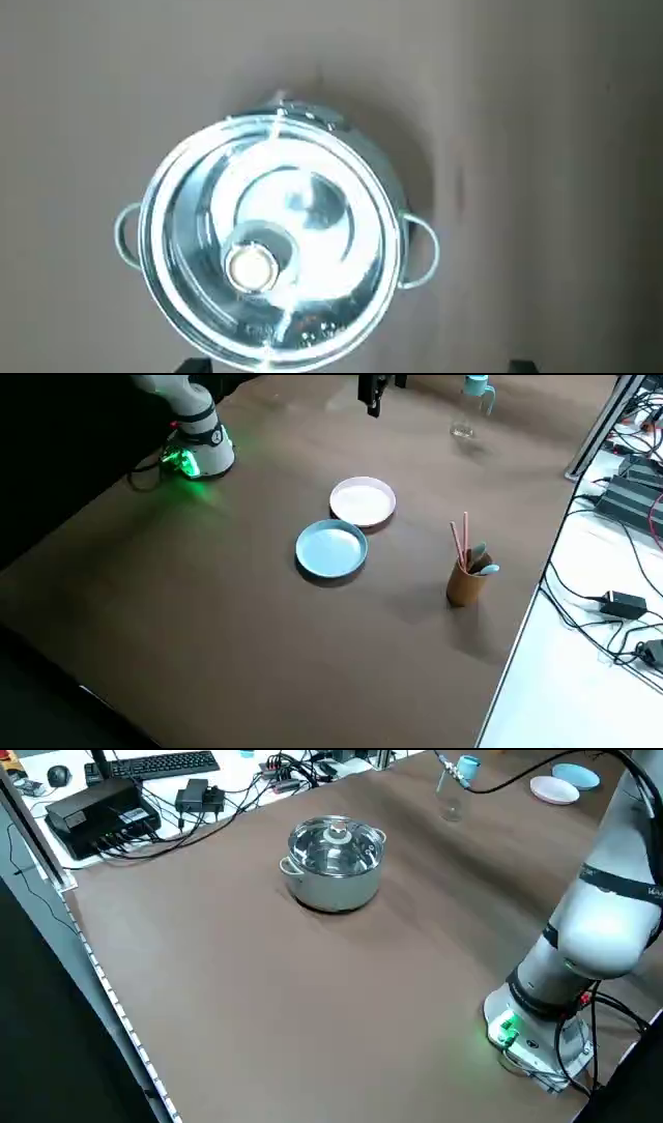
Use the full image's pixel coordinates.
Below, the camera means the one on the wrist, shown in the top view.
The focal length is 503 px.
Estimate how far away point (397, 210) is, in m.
0.480
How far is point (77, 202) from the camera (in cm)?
59.4
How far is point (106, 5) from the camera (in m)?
0.553
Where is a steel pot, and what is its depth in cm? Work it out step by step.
Pixel: (274, 244)
Edges: (183, 139), (368, 335)
Size in the image = √((368 - 183)² + (335 - 139)²) = 270 px
True size ≈ 24.9 cm
Depth = focal length × true size / size in the image = 503 × 24.9 / 270 = 46.4 cm
